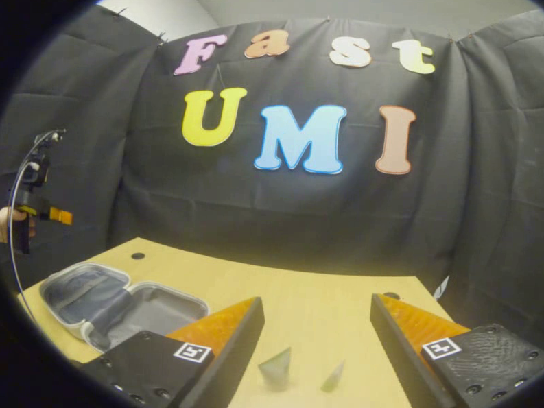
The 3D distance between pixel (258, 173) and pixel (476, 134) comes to 97 centimeters.
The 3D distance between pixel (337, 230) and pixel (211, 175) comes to 60 centimeters.
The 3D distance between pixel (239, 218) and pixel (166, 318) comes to 59 centimeters.
